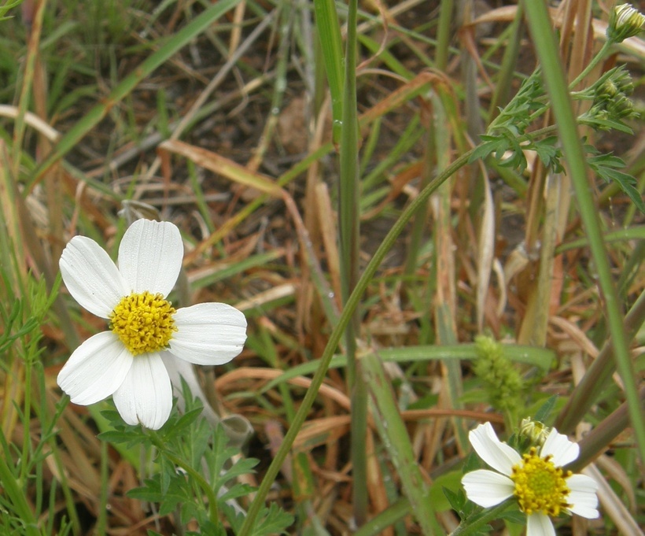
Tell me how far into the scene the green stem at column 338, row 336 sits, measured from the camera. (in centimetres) 15.6
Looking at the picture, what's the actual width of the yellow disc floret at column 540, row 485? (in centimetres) 1.1
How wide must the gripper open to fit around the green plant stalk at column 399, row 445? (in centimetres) 0.5
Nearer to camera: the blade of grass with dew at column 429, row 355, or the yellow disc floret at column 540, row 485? yellow disc floret
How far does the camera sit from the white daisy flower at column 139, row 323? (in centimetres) 16.3
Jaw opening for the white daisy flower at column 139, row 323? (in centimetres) 3.3
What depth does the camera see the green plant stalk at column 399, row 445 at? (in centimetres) 20.5
